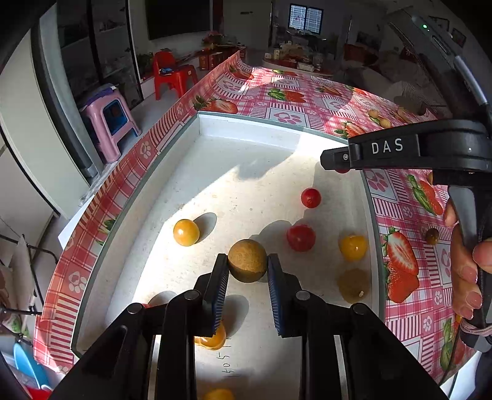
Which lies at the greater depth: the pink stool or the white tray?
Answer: the pink stool
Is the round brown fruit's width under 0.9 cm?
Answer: no
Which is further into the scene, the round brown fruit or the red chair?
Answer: the red chair
